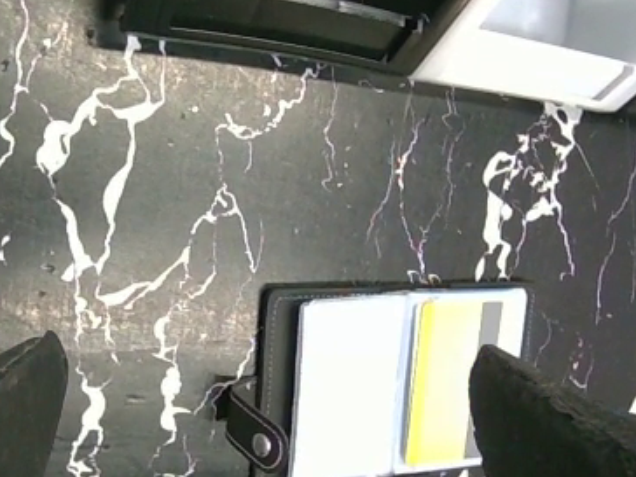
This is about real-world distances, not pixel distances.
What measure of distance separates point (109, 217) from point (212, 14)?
88mm

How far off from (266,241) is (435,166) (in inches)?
3.72

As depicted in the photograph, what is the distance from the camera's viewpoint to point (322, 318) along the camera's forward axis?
0.310 m

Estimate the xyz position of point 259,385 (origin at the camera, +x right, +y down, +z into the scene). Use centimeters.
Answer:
(-2.7, 6.7, 30.9)

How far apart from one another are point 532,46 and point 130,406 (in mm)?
227

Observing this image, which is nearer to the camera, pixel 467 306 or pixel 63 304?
pixel 63 304

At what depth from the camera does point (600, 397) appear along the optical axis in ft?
1.385

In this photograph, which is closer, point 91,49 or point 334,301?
point 91,49

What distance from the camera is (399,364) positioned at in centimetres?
33.5

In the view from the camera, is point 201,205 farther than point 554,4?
No

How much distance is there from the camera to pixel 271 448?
0.277 m

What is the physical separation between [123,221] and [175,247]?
2.5cm

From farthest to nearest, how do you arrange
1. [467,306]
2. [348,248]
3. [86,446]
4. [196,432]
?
[467,306], [348,248], [196,432], [86,446]

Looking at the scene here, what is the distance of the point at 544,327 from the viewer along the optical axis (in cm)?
39.0

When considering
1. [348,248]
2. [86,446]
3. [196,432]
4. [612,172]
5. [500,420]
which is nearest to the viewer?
[500,420]

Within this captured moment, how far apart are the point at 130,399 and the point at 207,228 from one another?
0.080 metres

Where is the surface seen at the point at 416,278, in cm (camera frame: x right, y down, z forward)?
(4.8, 2.0, 34.4)

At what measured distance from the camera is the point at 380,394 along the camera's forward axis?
333mm

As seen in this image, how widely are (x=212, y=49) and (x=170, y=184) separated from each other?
0.187 ft

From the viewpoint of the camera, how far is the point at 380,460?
0.340 meters

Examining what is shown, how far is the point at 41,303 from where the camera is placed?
0.859 feet

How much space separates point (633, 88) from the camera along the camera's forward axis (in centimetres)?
33.0

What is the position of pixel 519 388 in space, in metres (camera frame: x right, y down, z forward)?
(0.035, 0.026, 0.119)
